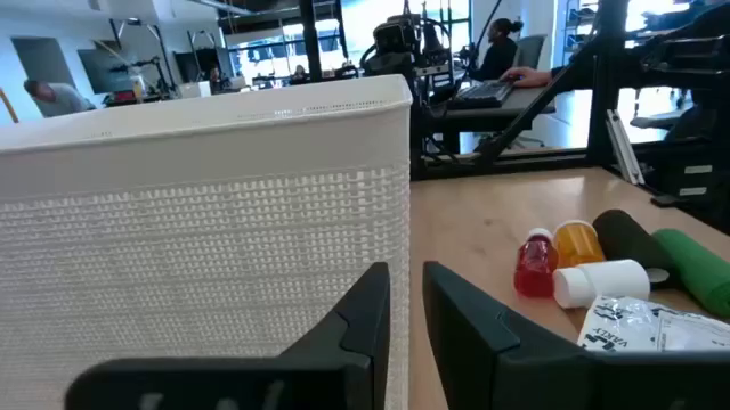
Question: 7.6 centimeters of clearance, enough for the bottle at [538, 254]?
Answer: yes

Question: Please identify which of the white printed packet at [630, 325] and the white cylinder at [617, 278] is nearest the camera. Tell me briefly.
Answer: Should be the white printed packet.

